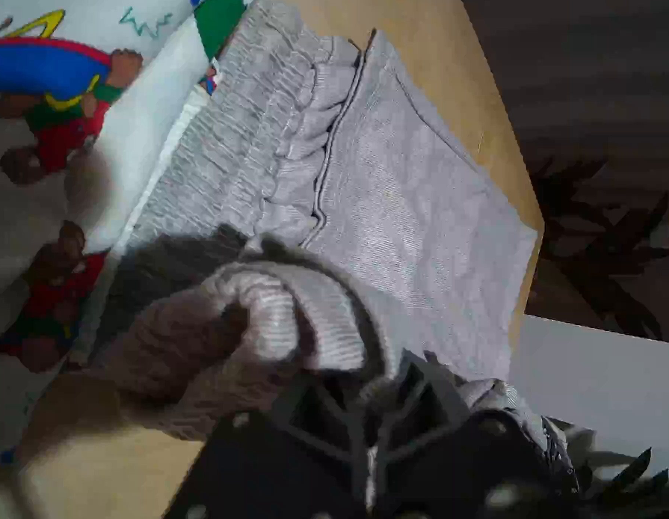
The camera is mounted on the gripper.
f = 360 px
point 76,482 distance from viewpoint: 0.141 m
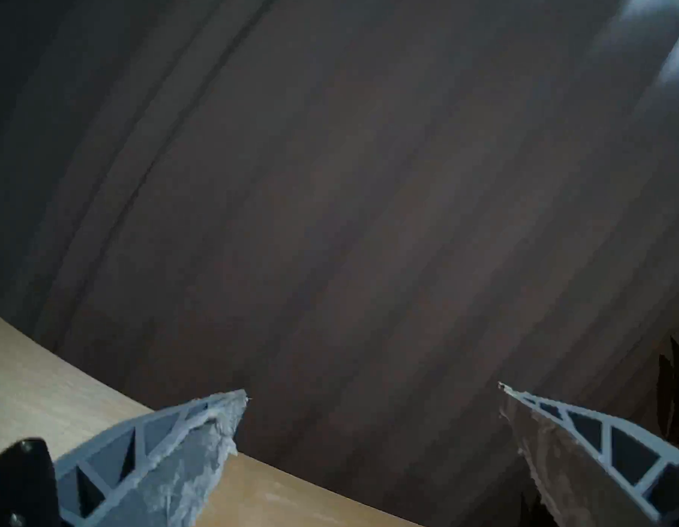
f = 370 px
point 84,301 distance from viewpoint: 0.831 m
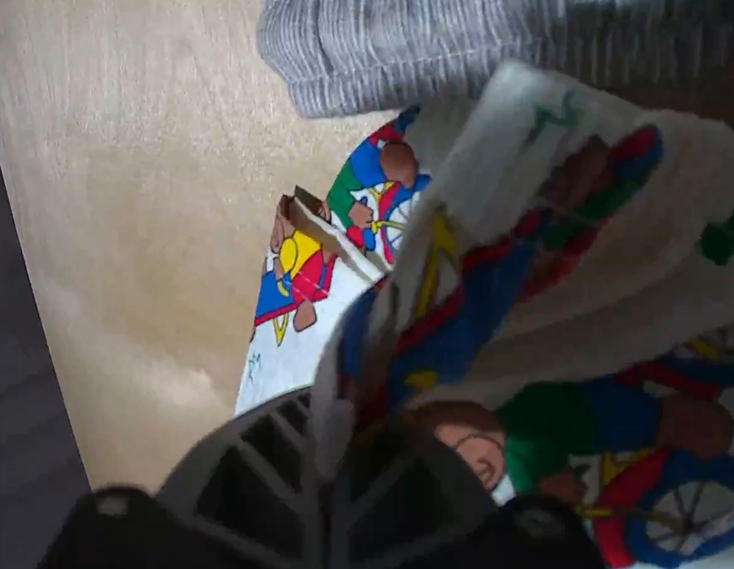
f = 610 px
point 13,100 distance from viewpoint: 0.264 m
